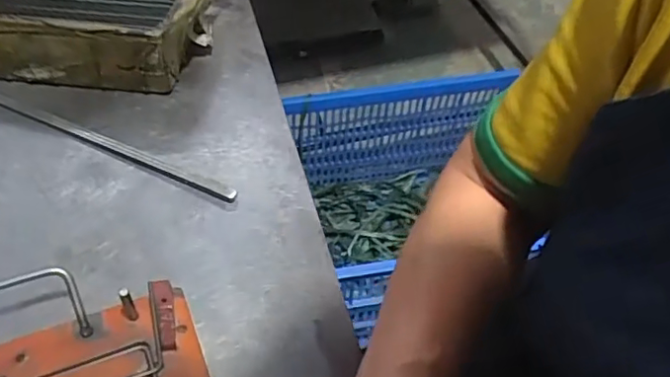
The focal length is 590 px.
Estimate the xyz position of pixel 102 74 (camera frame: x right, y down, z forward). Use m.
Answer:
(-0.215, -0.106, 0.522)

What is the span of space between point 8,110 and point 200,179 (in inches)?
8.01

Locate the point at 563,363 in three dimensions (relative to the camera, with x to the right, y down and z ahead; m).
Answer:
(0.113, 0.087, 0.308)

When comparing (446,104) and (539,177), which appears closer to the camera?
(539,177)

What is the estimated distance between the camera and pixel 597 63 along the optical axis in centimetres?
28.7

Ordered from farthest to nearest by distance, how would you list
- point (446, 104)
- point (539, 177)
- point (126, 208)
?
point (446, 104), point (126, 208), point (539, 177)

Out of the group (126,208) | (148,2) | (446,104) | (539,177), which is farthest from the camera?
(446,104)

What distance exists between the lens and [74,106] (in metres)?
0.517

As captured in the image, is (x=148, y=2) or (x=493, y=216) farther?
(x=148, y=2)

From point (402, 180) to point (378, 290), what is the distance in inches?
16.78

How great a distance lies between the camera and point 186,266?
1.415 ft

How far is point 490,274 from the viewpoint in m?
0.346

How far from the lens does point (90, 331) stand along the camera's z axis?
376 millimetres

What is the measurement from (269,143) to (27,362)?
0.837 ft

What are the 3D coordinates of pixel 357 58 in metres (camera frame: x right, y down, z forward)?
(0.062, -0.375, 1.696)

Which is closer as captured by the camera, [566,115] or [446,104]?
[566,115]

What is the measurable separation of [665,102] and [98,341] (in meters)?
0.341

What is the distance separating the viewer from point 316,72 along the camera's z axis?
1.655 metres

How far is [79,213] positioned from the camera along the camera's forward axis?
0.454 metres

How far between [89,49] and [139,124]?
7.8 centimetres

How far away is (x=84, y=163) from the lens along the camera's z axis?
1.574ft

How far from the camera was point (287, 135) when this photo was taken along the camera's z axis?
524mm

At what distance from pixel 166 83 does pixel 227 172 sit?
0.115m
